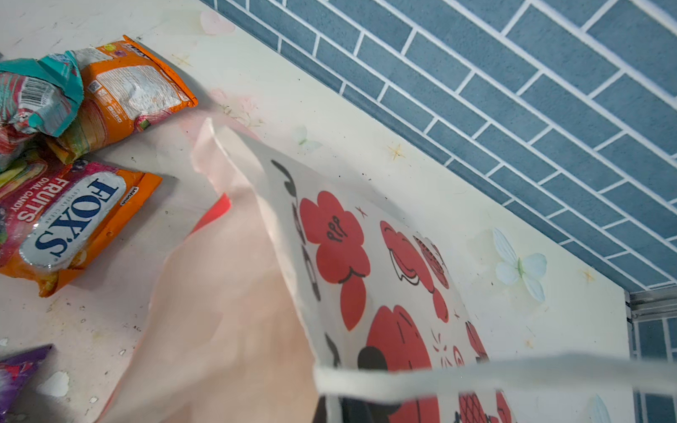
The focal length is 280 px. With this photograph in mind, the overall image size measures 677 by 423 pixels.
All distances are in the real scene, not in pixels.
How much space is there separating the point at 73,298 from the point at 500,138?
1.766 feet

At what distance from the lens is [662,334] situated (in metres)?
0.467

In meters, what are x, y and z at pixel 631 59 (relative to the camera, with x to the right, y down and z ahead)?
(0.306, -0.148, 0.305)

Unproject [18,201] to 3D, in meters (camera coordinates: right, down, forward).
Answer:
(-0.264, -0.007, 0.234)

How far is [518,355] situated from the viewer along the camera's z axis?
36.5 centimetres

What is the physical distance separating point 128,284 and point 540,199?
1.882 feet

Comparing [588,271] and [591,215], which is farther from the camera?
[588,271]

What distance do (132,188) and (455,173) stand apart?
0.473 m

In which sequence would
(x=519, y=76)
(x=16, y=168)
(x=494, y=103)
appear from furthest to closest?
(x=494, y=103) → (x=519, y=76) → (x=16, y=168)

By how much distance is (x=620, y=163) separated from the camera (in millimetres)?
374

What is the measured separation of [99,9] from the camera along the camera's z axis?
39.7cm

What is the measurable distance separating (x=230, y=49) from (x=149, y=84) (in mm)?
160

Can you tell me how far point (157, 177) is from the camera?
302mm

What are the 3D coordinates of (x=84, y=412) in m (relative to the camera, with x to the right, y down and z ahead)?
(-0.206, 0.152, 0.220)

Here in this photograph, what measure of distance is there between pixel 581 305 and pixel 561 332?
2.93 inches

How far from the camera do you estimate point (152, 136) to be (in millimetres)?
341

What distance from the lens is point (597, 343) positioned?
1.370 ft

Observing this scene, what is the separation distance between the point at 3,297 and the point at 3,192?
0.083 metres

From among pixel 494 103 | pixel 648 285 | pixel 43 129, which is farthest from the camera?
pixel 648 285

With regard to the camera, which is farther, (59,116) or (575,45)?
(575,45)

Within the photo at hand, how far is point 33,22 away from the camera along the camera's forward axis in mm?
358

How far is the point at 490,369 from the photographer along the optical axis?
8.8 cm
